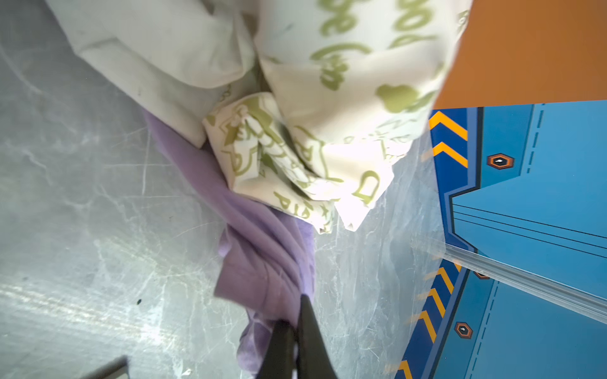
Quick one: depth of point (524, 75) (cm)? Use a full sentence. Point (524, 75) lies at roughly 33.5 centimetres from the camera.
What's the depth of point (536, 254) in this frame (cm)? Use a full sentence. Point (536, 254) lies at roughly 58.5 centimetres from the camera.
Depth-wise, point (529, 62) or point (98, 290): which comes first? Use a full sentence. Out of point (529, 62) and point (98, 290), closest to the camera is point (98, 290).
Is point (533, 19) less than 60 centimetres from the camera? yes
please estimate depth for point (295, 357)
(Unit: cm) Use a full sentence. The camera is separated from point (295, 357) by 6.3 centimetres.
Let me know the depth of point (466, 167). (Unit: cm) Use a full sentence. The z-distance from the camera to point (466, 167) is 52.1 centimetres.
